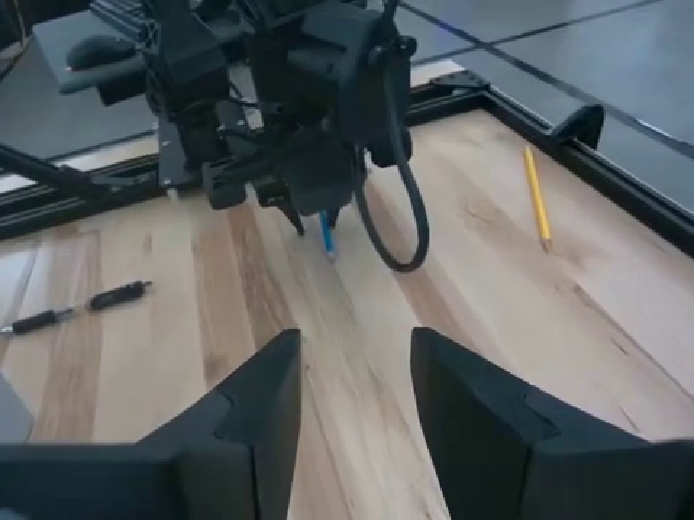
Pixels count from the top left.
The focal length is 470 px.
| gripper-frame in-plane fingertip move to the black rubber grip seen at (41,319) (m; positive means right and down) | -0.264, 0.147 |
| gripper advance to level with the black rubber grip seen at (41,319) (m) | 0.295 |
